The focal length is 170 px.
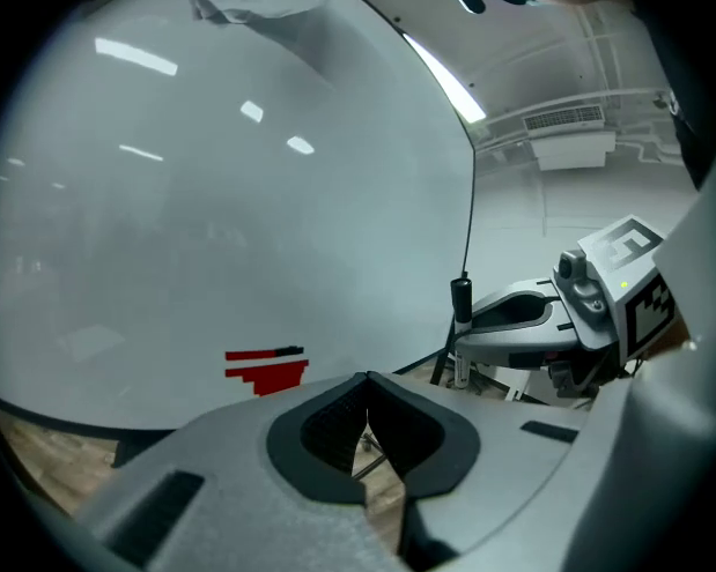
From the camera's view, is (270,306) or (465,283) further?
(270,306)

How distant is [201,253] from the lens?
0.129 m

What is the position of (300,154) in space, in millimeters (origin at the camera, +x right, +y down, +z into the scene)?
(-67, -154, 170)

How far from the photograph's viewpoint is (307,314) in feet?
0.709

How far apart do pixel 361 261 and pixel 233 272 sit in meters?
0.172

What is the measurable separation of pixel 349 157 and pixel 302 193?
0.314 ft

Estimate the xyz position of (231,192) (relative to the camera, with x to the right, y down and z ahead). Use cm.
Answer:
(-12.1, -9.0, 13.5)

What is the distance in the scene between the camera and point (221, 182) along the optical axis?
12.6 cm

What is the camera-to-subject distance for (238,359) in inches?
6.46

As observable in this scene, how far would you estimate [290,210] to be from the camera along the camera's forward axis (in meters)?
0.179

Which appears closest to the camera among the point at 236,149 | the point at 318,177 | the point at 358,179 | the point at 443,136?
the point at 236,149

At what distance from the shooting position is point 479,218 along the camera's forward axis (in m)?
2.132

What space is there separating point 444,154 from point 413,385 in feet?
1.897

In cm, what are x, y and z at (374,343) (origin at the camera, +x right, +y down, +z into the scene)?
(3.1, 10.9, 31.9)

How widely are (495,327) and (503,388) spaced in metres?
2.528

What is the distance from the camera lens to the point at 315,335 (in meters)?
0.229

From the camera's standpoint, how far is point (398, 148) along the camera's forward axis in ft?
0.901

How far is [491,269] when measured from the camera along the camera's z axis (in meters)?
1.971

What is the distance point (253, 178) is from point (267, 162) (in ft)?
0.079

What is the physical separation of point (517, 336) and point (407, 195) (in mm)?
303

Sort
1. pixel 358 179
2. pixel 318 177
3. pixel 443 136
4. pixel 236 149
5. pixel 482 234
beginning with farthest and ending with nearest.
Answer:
pixel 482 234
pixel 443 136
pixel 358 179
pixel 318 177
pixel 236 149

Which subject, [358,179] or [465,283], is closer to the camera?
[465,283]

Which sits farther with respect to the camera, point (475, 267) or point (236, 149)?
point (475, 267)
